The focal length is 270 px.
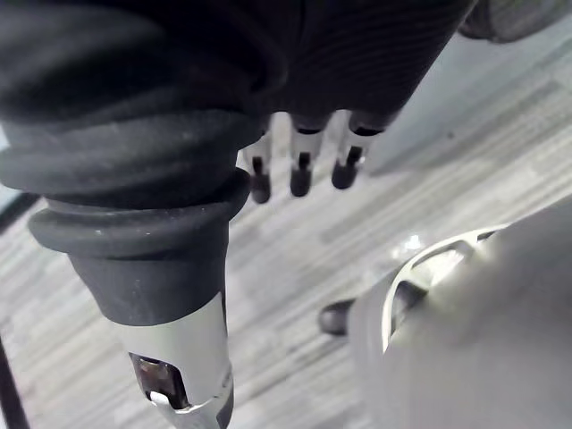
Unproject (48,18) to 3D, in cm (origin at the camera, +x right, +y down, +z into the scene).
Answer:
(-3.0, -2.7, 3.4)

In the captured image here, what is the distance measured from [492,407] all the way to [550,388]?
0.075 feet

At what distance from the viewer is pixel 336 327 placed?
520mm

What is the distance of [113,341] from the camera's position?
66.4cm

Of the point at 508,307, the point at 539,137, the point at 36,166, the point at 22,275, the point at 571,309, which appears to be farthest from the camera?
the point at 22,275

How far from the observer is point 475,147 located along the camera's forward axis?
0.512 m

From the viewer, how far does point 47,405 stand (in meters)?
0.706

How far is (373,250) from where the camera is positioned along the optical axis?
1.738 feet

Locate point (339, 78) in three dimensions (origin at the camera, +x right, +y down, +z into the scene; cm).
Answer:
(1.5, -3.8, 6.9)

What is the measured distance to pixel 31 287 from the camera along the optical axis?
0.772 metres

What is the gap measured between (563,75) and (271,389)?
821 mm

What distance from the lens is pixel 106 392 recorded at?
65.2cm

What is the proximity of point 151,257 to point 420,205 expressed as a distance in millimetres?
556

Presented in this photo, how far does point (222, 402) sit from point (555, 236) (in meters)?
0.169

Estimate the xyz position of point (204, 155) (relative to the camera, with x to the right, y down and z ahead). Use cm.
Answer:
(-1.3, -1.2, 4.5)

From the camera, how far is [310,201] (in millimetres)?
575

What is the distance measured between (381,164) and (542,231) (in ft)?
1.430

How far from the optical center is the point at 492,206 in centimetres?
49.0

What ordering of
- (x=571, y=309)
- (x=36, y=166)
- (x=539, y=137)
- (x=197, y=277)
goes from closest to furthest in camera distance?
(x=36, y=166)
(x=197, y=277)
(x=571, y=309)
(x=539, y=137)

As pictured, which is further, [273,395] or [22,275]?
[22,275]

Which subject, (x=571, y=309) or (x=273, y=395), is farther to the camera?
(x=273, y=395)

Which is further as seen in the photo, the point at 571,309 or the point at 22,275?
the point at 22,275

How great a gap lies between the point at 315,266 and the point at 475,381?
433 millimetres
